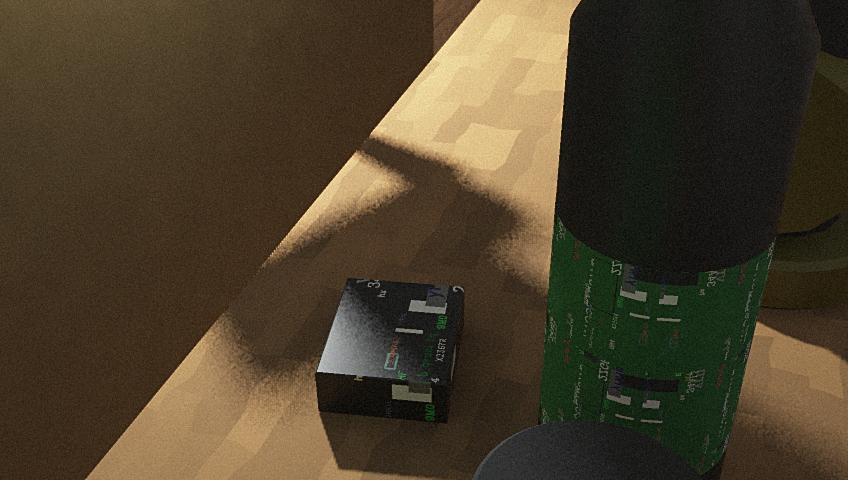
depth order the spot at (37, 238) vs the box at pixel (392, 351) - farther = The spot at (37, 238)
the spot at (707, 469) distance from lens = 437 mm
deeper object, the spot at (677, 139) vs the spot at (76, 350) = The spot at (76, 350)
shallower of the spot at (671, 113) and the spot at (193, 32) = The spot at (671, 113)
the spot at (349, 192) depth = 710 mm
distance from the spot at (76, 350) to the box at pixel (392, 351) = 499 mm
